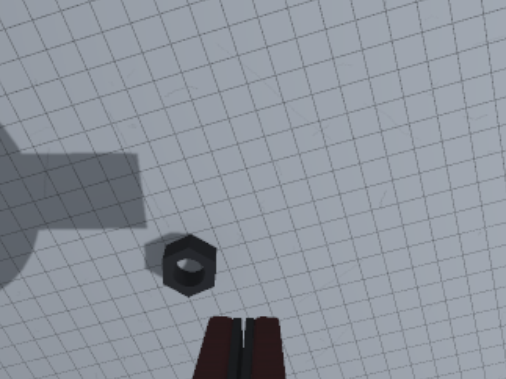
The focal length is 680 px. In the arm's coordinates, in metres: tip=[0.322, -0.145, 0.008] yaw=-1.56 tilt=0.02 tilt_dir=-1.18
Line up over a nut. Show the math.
Nut: pixel (190, 277)
Spot straight below the gripper: (251, 209)
Error right in the picture ≈ -0.020 m
Error up in the picture ≈ -0.023 m
Picture right, in the arm's axes = (cos(yaw), sin(yaw)) = (cos(-1.56), sin(-1.56)) = (0.011, -1.000)
Picture up, in the arm's axes = (-sin(yaw), cos(yaw)) = (1.000, 0.011)
Move = error right × picture right + error up × picture up = -0.020 × (0.011, -1.000) + (-0.023) × (1.000, 0.011) = (-0.023, 0.020) m
New position = tip + move = (0.322, -0.145) + (-0.023, 0.020) = (0.299, -0.125) m
Length of the move = √((-0.023)² + 0.020²) = 0.030 m
Already lined up (within 0.02 m)? 0.030 ≥ 0.02, so no
